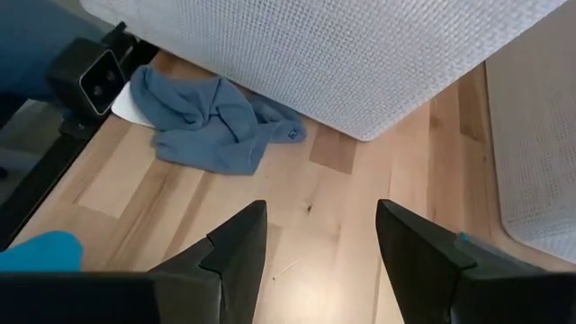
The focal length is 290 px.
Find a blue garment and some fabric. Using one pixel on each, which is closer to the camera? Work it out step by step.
Blue garment: pixel (217, 126), depth ~ 26.3 cm
Fabric: pixel (49, 253), depth ~ 17.3 cm
Comparison: 17.3 < 26.3
Closer: fabric
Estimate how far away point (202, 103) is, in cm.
25.6
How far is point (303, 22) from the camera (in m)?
0.206
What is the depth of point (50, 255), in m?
0.173
